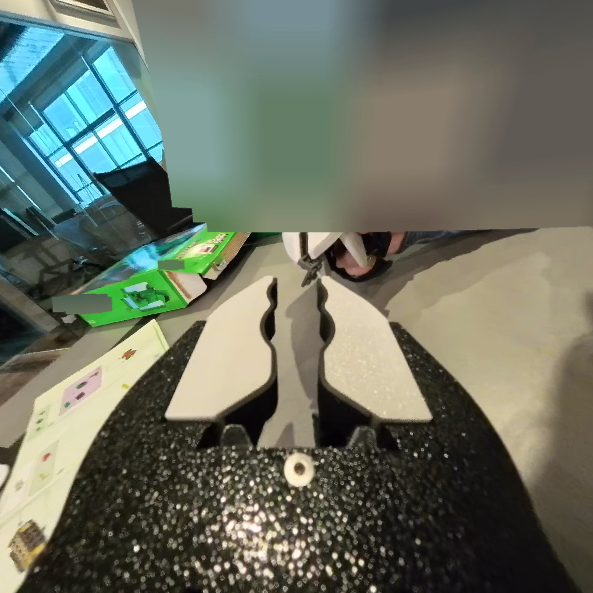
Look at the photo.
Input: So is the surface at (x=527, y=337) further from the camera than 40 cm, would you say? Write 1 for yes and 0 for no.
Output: 0
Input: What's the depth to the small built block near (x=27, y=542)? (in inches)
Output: approx. 6.7 in
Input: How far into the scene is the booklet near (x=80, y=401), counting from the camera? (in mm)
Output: approx. 307 mm
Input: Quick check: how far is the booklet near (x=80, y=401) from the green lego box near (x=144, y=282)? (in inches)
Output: approx. 7.0 in
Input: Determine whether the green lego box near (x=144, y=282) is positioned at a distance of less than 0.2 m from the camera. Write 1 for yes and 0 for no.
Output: 0
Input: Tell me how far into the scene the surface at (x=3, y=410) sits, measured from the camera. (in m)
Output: approx. 0.370 m
